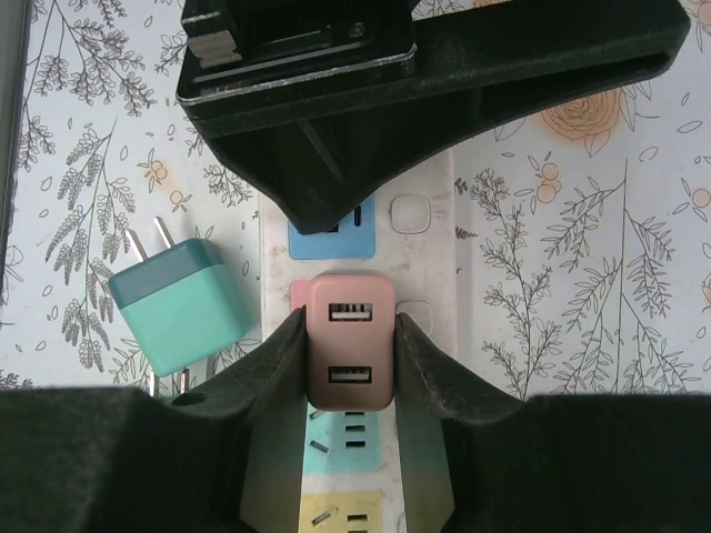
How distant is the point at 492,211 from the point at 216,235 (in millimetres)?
129

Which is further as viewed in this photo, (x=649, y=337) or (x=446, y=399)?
(x=649, y=337)

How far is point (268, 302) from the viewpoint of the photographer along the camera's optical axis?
170 millimetres

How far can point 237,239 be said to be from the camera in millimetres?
199

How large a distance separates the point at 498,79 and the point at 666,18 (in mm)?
31

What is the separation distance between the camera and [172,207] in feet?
0.650

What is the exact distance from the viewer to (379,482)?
6.74 inches

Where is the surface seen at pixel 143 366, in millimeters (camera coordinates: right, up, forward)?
(-97, -46, 197)

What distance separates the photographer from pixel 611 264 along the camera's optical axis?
0.208 metres

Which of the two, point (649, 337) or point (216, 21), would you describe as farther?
point (649, 337)

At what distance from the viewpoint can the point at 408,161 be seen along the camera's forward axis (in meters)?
0.123

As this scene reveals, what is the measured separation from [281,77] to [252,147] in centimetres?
3.4

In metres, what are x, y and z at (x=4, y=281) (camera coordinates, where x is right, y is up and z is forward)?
(-0.159, -0.008, 0.194)

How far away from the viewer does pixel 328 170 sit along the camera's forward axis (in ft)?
0.428

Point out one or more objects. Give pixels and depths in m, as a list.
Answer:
- pink plug (349, 372): 0.125 m
- teal plug (178, 305): 0.171 m

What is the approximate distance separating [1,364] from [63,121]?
113mm

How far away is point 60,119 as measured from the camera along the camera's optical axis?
0.196 metres

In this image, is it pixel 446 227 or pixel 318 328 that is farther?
pixel 446 227
